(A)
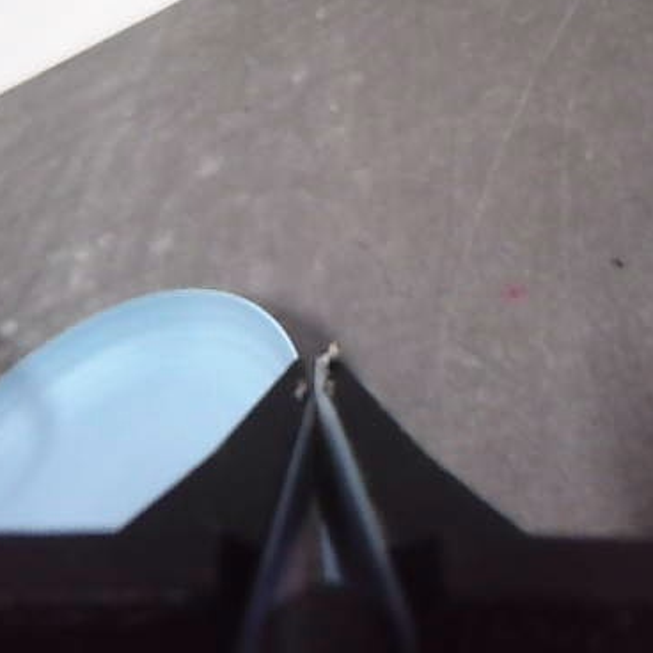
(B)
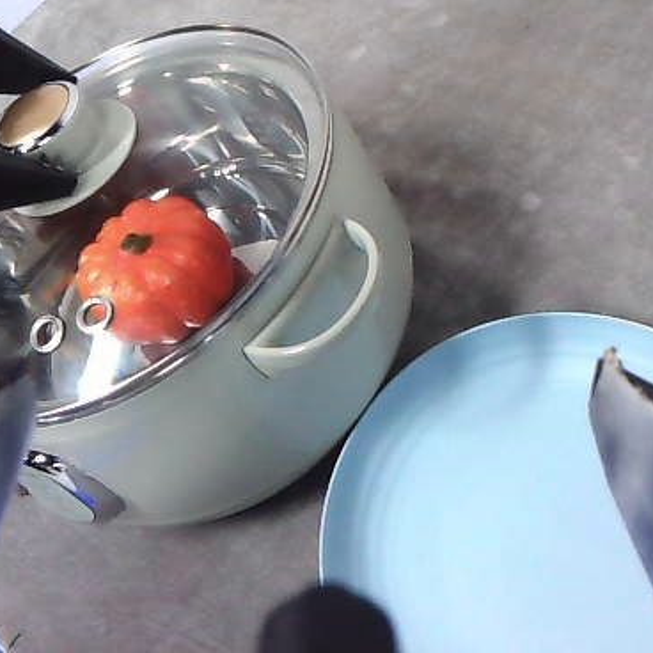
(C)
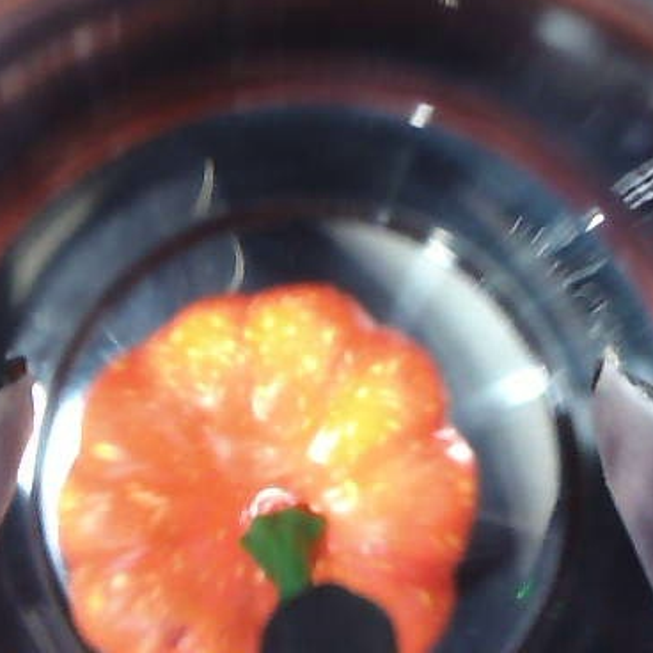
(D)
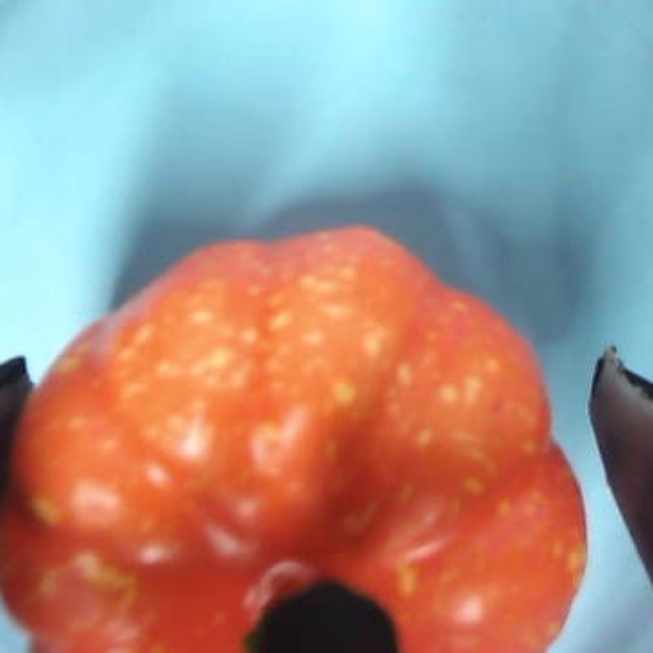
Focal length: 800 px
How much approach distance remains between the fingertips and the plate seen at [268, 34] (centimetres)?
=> 3.5
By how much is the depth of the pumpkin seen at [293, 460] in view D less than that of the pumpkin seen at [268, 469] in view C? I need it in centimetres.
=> 4.2
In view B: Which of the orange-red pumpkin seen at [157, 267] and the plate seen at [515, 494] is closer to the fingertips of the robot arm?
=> plate
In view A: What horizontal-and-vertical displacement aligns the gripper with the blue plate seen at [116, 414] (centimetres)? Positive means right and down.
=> -8.6, 12.9
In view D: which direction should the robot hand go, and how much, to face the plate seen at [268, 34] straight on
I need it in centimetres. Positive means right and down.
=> -0.8, -5.2
